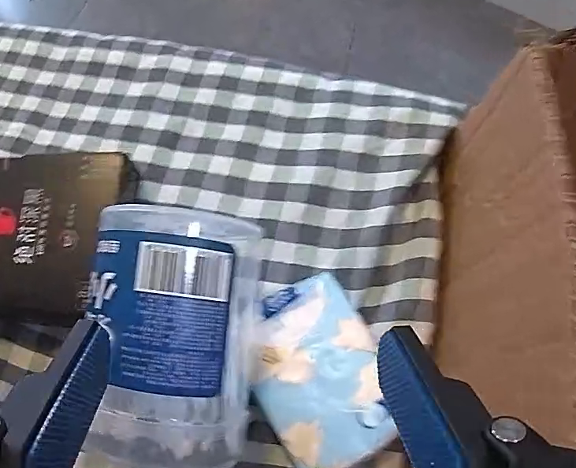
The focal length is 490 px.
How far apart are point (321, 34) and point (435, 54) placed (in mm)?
262

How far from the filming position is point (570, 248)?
128 mm

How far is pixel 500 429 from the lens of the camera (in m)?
0.08

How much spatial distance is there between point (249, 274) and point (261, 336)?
0.118 feet

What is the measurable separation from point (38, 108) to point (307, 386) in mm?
209

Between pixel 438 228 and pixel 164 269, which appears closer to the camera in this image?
pixel 164 269

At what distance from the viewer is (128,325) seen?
0.15 m

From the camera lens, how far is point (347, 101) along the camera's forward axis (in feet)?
0.81

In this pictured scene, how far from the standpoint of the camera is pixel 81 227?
198 mm

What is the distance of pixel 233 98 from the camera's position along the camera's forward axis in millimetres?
250

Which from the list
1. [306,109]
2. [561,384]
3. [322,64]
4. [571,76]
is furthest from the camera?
[322,64]

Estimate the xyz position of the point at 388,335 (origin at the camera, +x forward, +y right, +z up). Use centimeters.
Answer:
(11.2, 2.4, -2.4)

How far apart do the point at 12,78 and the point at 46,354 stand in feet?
0.55

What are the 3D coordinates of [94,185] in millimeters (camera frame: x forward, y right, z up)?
(205, -87, 21)

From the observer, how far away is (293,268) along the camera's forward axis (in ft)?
0.73

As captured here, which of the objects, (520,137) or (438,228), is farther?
(438,228)

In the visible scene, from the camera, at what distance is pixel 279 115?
0.808 feet

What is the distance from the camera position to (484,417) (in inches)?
3.24

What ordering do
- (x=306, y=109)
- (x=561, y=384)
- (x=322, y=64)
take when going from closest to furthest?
(x=561, y=384) < (x=306, y=109) < (x=322, y=64)

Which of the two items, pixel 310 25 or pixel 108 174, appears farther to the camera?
pixel 310 25

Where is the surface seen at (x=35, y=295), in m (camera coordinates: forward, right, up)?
(0.186, -0.106, -0.028)

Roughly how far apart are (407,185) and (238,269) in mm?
102

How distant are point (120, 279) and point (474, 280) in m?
0.13
